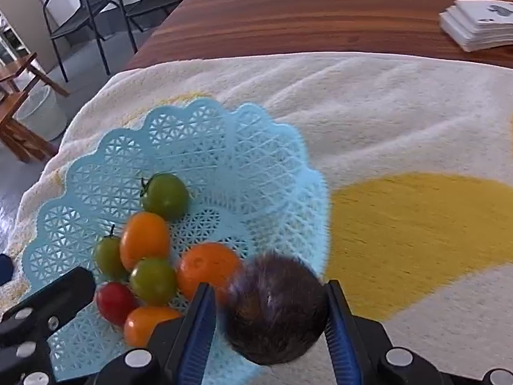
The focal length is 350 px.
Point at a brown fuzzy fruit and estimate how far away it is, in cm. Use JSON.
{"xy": [275, 316], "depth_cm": 10.2}
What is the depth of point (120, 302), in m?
0.206
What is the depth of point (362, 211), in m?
0.222
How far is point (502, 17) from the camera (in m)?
0.273
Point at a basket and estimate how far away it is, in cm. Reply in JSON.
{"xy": [215, 145], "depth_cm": 25.3}
